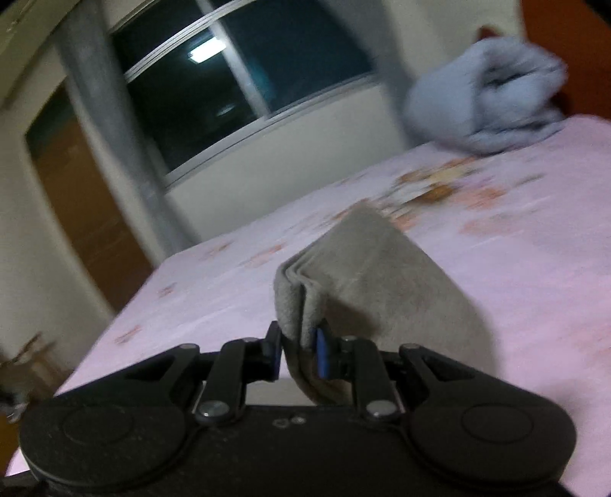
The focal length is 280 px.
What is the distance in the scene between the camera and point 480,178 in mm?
556

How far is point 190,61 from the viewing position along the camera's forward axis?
1.43 metres

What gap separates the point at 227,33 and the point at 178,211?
4.118ft

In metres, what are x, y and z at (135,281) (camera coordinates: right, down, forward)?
(-1.344, 0.169, 2.007)

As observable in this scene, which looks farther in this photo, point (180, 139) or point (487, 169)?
point (180, 139)

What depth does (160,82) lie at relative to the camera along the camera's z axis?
148.3 cm

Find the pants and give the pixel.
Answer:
[367, 283]

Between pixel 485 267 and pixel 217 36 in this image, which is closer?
pixel 485 267

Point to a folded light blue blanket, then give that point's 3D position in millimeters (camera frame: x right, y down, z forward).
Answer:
[485, 95], at (491, -443, 550)

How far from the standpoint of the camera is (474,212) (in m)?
0.46

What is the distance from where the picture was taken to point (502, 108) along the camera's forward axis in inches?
21.89

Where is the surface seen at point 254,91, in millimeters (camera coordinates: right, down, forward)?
(-294, -1045, 1524)

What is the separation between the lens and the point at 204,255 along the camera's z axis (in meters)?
1.18

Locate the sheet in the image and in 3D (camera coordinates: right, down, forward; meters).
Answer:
(515, 275), at (0.266, 0.018, 0.282)

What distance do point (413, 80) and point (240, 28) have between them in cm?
112.6

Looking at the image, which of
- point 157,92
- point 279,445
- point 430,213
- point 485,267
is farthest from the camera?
point 157,92

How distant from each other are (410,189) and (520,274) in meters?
0.48

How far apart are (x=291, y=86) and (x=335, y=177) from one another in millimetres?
642

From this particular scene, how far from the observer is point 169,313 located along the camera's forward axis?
768 mm

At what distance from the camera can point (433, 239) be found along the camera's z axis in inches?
17.63
